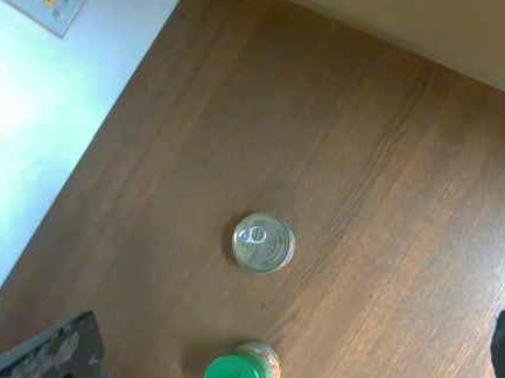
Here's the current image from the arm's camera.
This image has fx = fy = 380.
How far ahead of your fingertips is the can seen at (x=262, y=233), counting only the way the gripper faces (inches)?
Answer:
Approximately 13.4 in.
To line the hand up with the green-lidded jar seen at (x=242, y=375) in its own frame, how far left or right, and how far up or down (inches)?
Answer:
Left 2.5 in and down 10.7 in.
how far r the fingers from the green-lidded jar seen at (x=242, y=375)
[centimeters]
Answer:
Approximately 34.9 cm.
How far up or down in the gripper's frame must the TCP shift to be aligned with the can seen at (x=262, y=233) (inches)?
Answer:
Down 6.8 in.
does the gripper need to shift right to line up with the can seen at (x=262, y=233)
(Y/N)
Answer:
N.
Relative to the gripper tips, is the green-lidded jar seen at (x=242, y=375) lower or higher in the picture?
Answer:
Lower.
